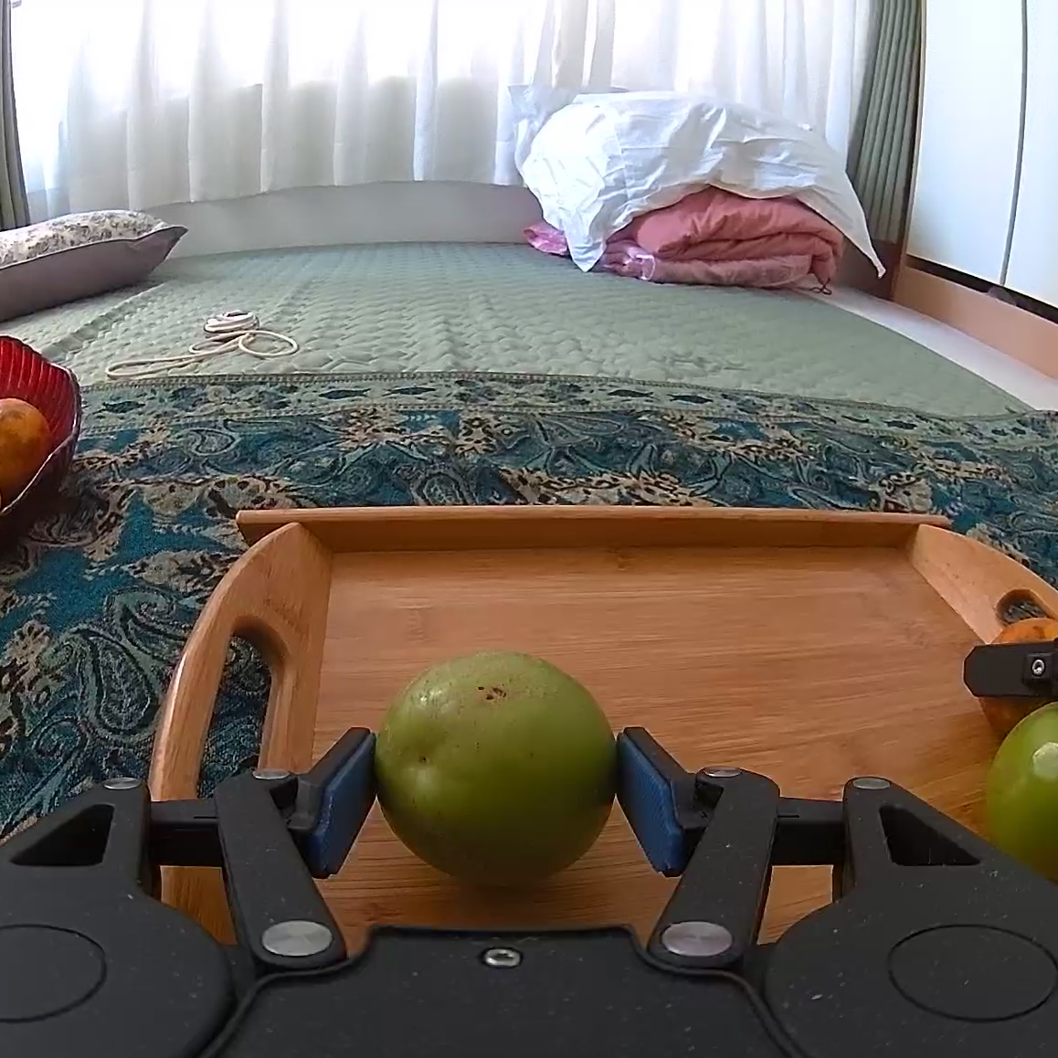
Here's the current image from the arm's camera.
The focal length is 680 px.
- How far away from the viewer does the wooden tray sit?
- 25.9 cm
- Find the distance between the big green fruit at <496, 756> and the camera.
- 12.7 cm
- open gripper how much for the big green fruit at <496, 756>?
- 4.8 cm
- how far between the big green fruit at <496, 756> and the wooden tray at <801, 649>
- 18.1 cm
